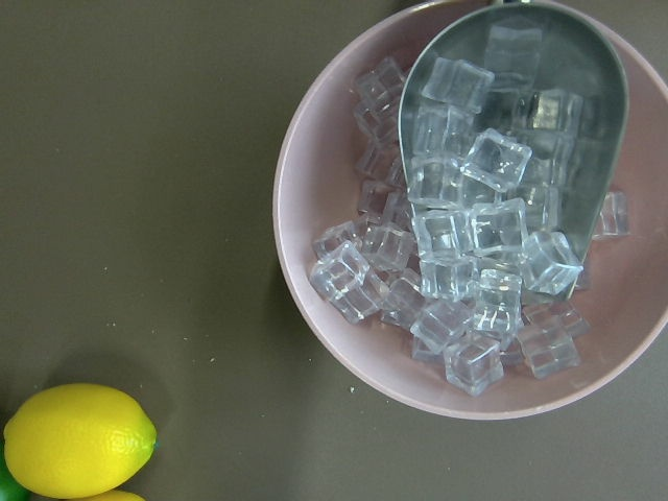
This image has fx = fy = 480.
### Now find how far the spot at pixel (1, 419) is from the metal scoop at (585, 94). Round it. Use a full sentence.
The 3D distance between the metal scoop at (585, 94) and the spot at pixel (1, 419) comes to 42 cm.

### Estimate how far from the lens the spot at pixel (291, 160) is. Round it. Use a full sentence.
The z-distance from the camera to the spot at pixel (291, 160) is 24 cm.

### Camera distance of the metal scoop at (585, 94)? Round it. Use a full sentence.
The photo places the metal scoop at (585, 94) at a depth of 22 cm.

### Is the spot at pixel (252, 328) less than 20 cm out from the lens? Reply YES or NO.
NO.

